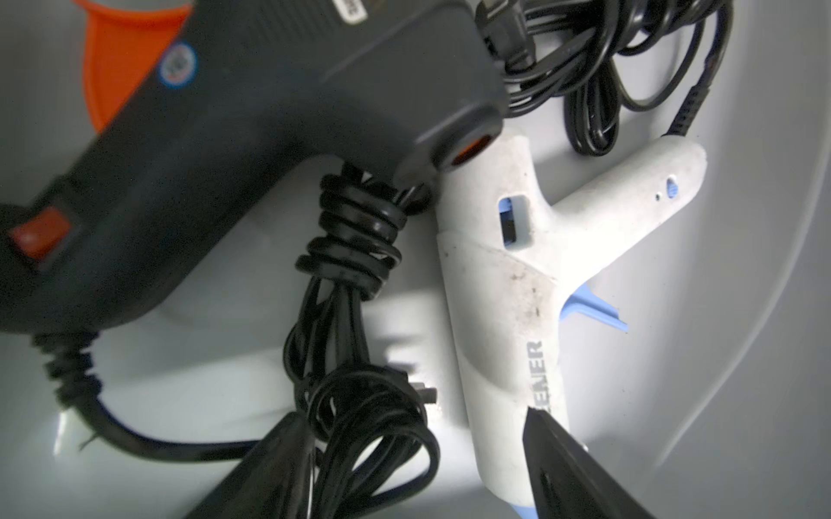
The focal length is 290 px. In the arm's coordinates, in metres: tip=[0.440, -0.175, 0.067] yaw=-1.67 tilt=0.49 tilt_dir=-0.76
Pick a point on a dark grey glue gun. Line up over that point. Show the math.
Dark grey glue gun: at (252, 112)
Spot straight below the gripper: (415, 422)
Offset right in the image ≈ -0.042 m
Offset up in the image ≈ 0.084 m
Image right, in the arm's axes = (cos(yaw), sin(yaw)) = (cos(-1.67), sin(-1.67)) = (-0.099, -0.995)
Image up, in the arm's axes = (-sin(yaw), cos(yaw)) = (0.995, -0.099)
Move = offset right · image right + offset up · image up = -0.042 · (-0.099, -0.995) + 0.084 · (0.995, -0.099) = (0.088, 0.033) m
New position = tip + move = (0.440, -0.175) + (0.088, 0.033) = (0.528, -0.142) m
Distance to move = √(0.088² + 0.033²) = 0.094 m
Lined up already (within 0.02 m)? 0.094 ≥ 0.02, so no
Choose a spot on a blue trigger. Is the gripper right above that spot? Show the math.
Blue trigger: at (591, 305)
Spot straight below the gripper: (415, 422)
Offset right in the image ≈ 0.096 m
Offset up in the image ≈ 0.026 m
Image right, in the arm's axes = (cos(yaw), sin(yaw)) = (cos(-1.67), sin(-1.67)) = (-0.099, -0.995)
Image up, in the arm's axes = (-sin(yaw), cos(yaw)) = (0.995, -0.099)
Move = offset right · image right + offset up · image up = 0.096 · (-0.099, -0.995) + 0.026 · (0.995, -0.099) = (0.016, -0.098) m
New position = tip + move = (0.440, -0.175) + (0.016, -0.098) = (0.456, -0.273) m
Distance to move = √(0.016² + (-0.098)²) = 0.099 m
Lined up (within 0.02 m)? 0.099 ≥ 0.02, so no
